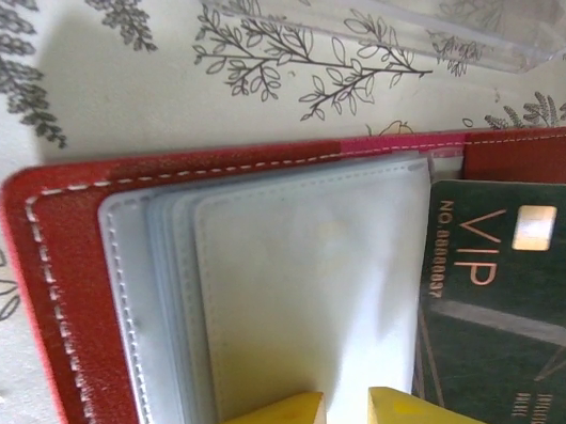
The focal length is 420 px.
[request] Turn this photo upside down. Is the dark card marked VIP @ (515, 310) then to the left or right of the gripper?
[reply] left
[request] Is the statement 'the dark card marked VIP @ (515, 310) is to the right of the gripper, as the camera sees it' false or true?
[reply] true
